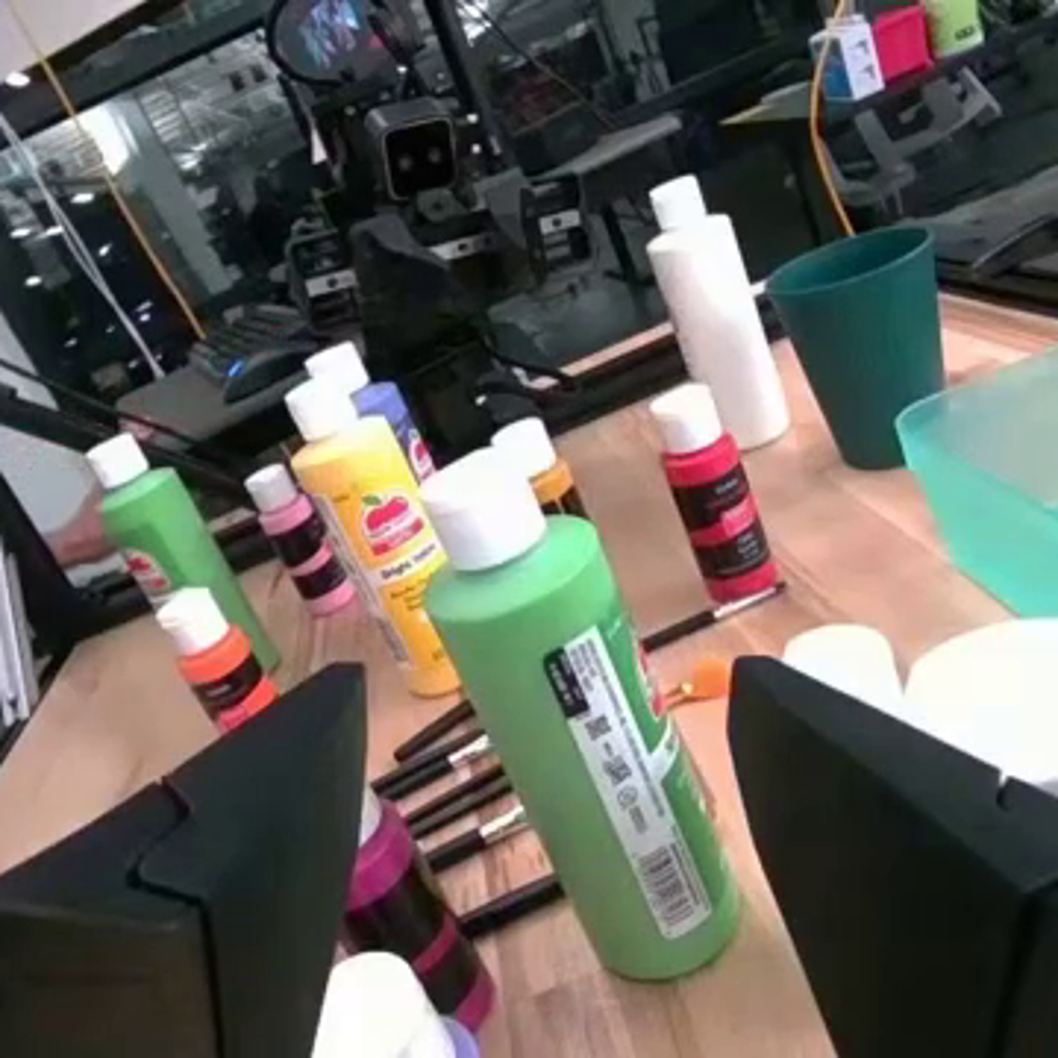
Looking through the camera, the yellow plastic bottle at [371, 542] is about 44.0 cm away.
The physical width of the tall green plastic paint bottle at [586, 733] comes out to 4.2 cm.
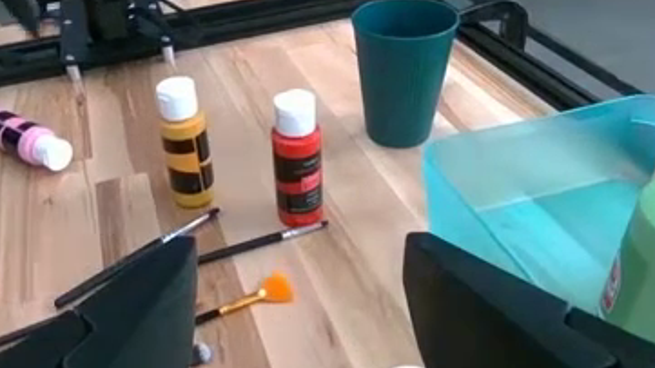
Looking through the camera, the red bottle at [296, 154] is about 39.0 cm away.
The physical width of the red bottle at [296, 154] comes out to 3.3 cm.
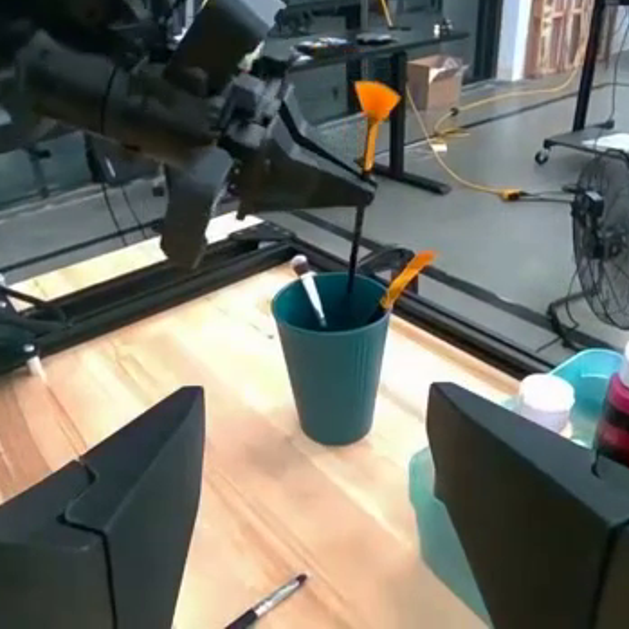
Looking through the camera, the cup is about 38.0 cm away.
The physical width of the cup comes out to 6.6 cm.
